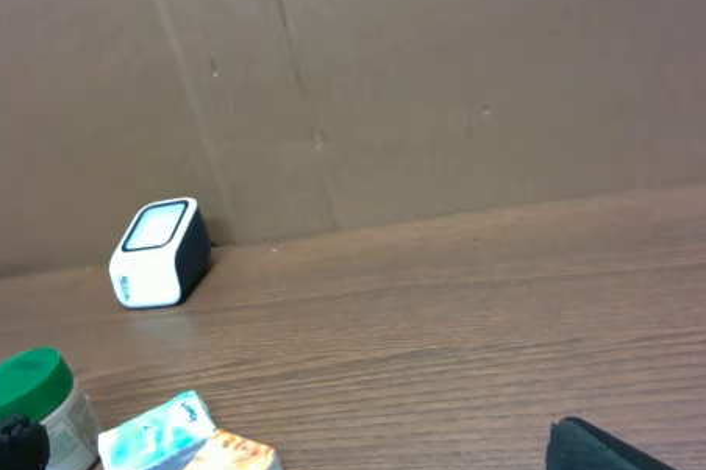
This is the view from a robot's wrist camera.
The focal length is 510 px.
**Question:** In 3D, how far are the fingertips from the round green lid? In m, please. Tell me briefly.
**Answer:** I'd put it at 0.315 metres.

